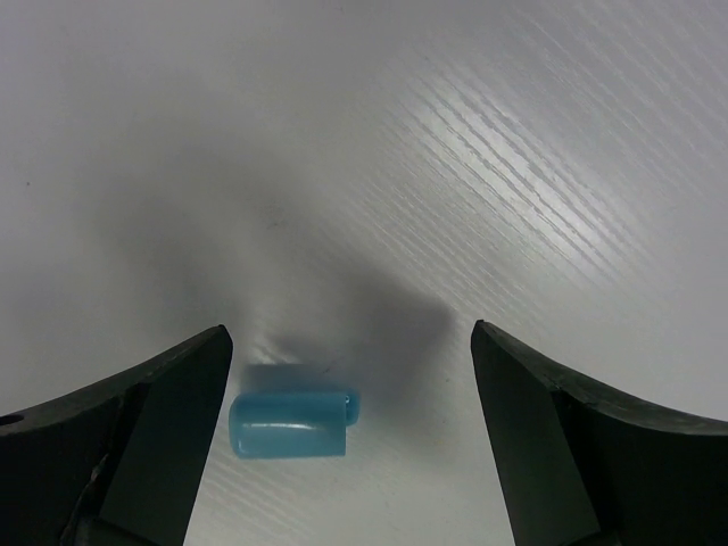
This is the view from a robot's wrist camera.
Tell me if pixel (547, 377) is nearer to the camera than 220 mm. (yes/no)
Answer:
Yes
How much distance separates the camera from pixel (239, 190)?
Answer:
14.8 cm
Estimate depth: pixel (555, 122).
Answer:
15.1 cm
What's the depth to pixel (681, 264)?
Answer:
16.8 cm
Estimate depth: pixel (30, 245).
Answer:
14.7 cm
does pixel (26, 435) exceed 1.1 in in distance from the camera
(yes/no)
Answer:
Yes
